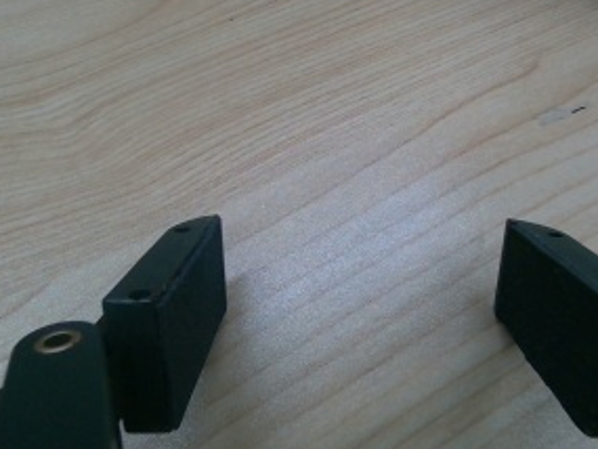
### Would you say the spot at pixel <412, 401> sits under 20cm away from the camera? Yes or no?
yes

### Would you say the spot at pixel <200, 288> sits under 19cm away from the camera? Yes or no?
yes

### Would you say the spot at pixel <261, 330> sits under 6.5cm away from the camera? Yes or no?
no

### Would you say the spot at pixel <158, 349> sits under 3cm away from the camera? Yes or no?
no

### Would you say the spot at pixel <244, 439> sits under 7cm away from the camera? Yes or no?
no

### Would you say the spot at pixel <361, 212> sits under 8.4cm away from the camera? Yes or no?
no

